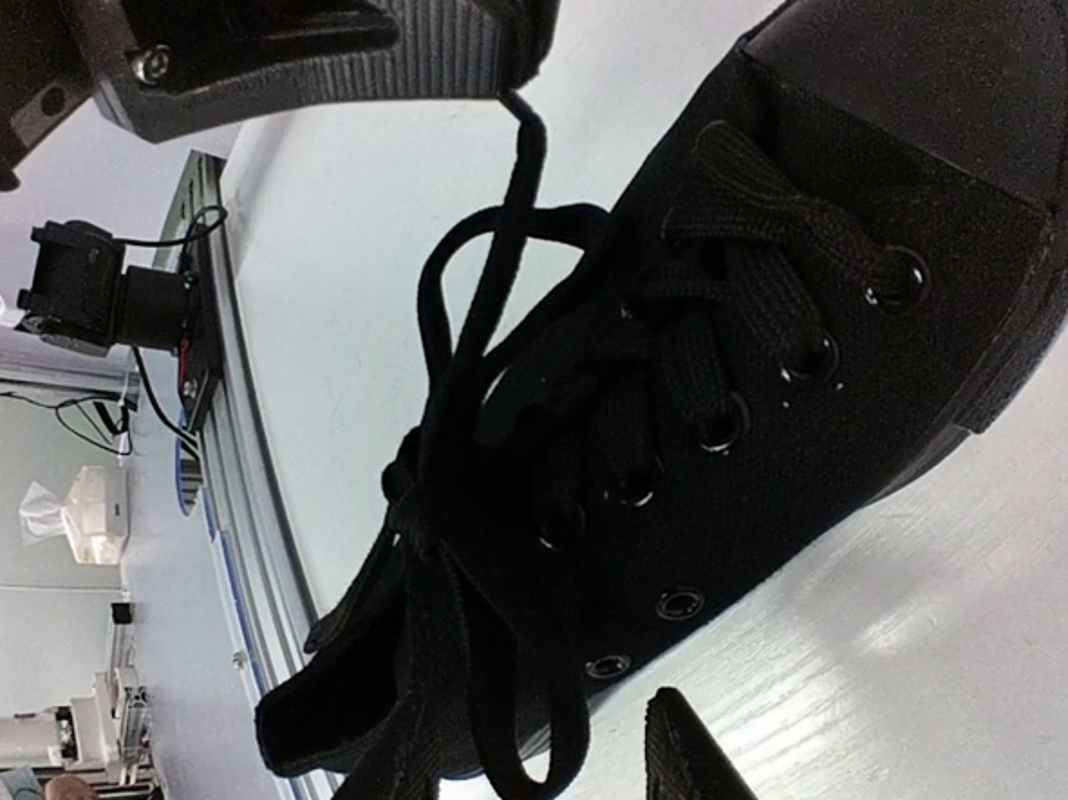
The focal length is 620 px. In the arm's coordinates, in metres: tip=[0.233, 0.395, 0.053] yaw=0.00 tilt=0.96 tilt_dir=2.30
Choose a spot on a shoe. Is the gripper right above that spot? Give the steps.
Shoe: at (839, 264)
Spot straight below the gripper: (611, 693)
Error right in the image ≈ 0.049 m
Error up in the image ≈ 0.065 m
Image right, in the arm's axes = (cos(yaw), sin(yaw)) = (cos(0.00), sin(0.00)) = (1.000, 0.000)
Image up, in the arm's axes = (-sin(yaw), cos(yaw)) = (0.000, 1.000)
Move = error right * image right + error up * image up = 0.049 * (1.000, 0.000) + 0.065 * (0.000, 1.000) = (0.049, 0.065) m
New position = tip + move = (0.233, 0.395) + (0.049, 0.065) = (0.282, 0.460) m
Distance to move = sqrt(0.049^2 + 0.065^2) = 0.081 m
Lined up (within 0.02 m)? 0.081 >= 0.02, so no
